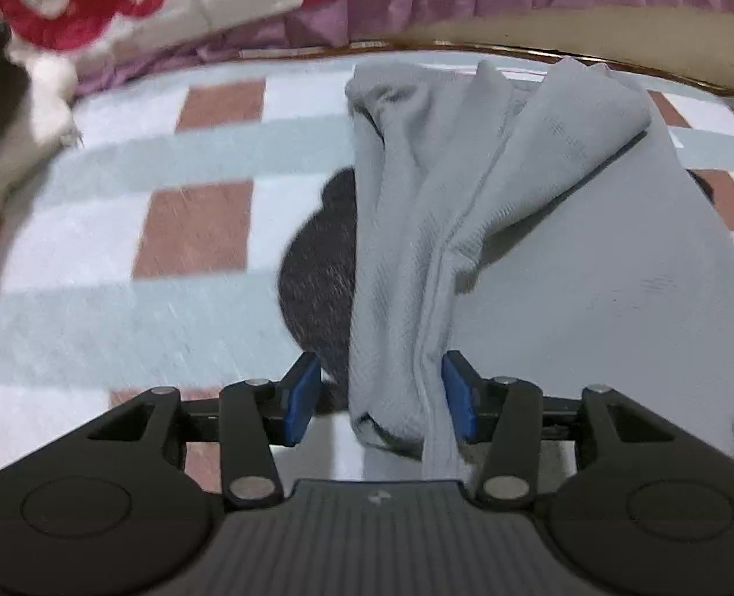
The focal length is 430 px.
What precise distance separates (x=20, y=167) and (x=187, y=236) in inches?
7.09

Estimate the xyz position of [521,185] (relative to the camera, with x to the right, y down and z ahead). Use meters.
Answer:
(0.074, -0.053, 0.192)

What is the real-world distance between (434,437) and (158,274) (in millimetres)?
167

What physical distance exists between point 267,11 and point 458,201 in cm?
28.5

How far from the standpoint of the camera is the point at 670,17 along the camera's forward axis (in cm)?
31.6

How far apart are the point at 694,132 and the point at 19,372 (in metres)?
0.587

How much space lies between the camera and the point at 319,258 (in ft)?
0.748

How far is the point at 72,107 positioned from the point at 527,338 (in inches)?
16.97

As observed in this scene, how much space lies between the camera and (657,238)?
0.683 feet

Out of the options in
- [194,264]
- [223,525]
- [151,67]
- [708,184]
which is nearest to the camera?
[223,525]

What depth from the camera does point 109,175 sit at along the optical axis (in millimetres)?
263

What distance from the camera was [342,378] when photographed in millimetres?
193

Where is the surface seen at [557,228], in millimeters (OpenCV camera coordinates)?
(98, -35, 206)

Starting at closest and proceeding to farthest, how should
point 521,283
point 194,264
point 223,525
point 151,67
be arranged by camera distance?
point 223,525, point 521,283, point 194,264, point 151,67

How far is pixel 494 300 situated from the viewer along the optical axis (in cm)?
18.9

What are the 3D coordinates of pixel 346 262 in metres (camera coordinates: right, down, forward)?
(-0.011, -0.018, 0.227)

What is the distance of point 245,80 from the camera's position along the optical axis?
326 millimetres

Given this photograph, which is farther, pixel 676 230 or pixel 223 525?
pixel 676 230

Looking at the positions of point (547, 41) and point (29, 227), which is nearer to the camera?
point (29, 227)

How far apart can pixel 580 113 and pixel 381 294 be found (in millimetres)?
165

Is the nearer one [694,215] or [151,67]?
[694,215]

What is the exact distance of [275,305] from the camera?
0.697ft

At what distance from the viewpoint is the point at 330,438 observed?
0.581 feet
